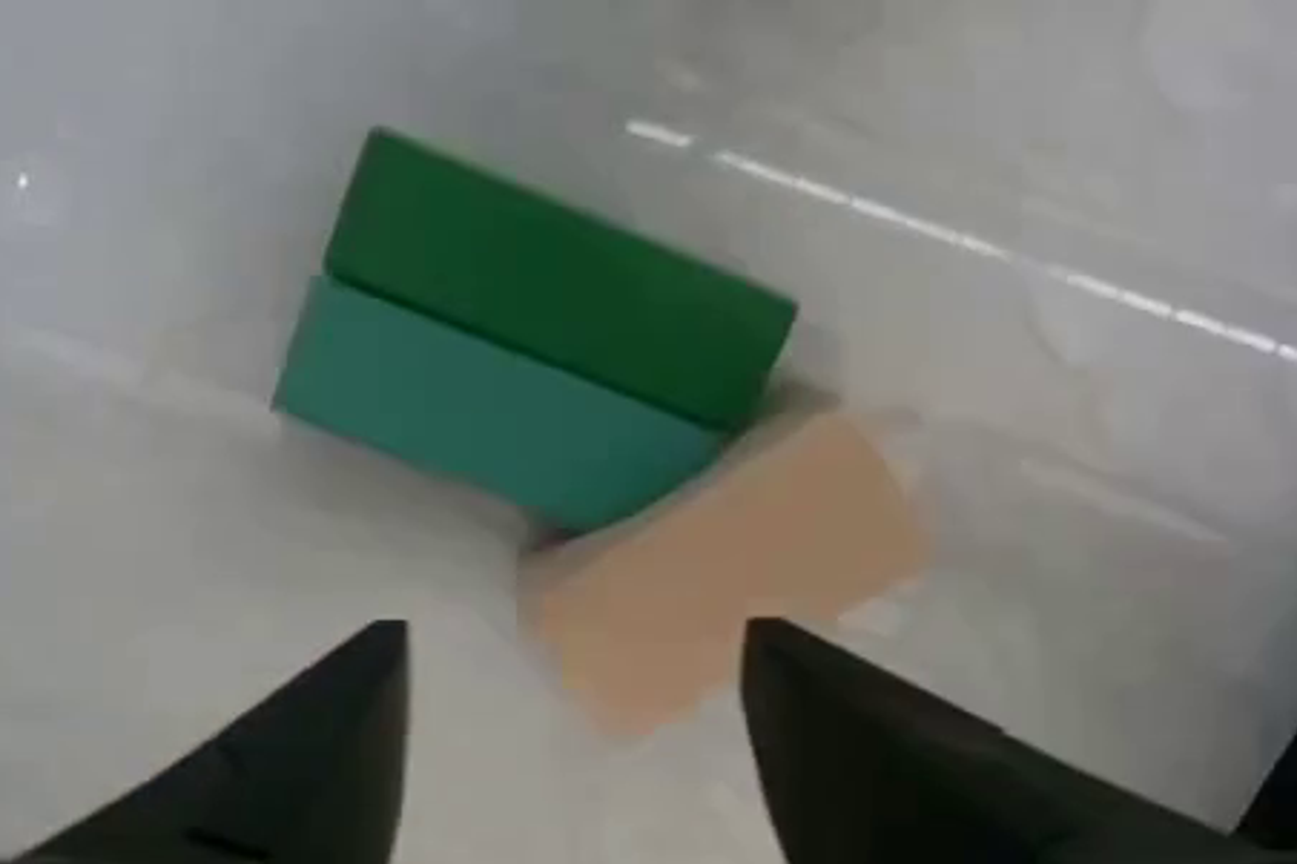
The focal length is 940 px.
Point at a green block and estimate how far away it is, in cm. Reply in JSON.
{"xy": [454, 242], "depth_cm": 15.4}
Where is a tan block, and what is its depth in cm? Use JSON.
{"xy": [787, 535], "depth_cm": 15.2}
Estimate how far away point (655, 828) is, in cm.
19.1
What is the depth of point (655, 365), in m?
0.155
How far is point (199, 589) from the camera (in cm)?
18.6
